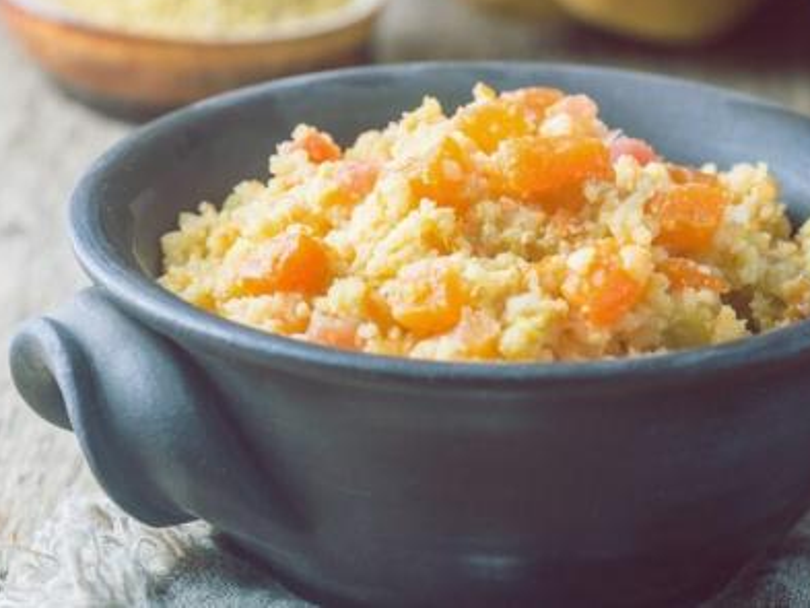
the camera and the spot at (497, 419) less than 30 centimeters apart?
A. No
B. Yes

A

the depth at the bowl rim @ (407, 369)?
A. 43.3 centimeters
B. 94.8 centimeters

A

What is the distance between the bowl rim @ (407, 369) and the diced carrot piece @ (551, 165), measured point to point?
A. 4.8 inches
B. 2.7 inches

B

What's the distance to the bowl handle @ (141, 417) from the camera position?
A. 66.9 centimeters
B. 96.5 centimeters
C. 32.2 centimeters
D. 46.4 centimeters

D

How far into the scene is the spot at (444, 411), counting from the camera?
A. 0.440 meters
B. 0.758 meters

A

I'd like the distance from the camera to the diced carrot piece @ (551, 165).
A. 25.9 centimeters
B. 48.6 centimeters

B

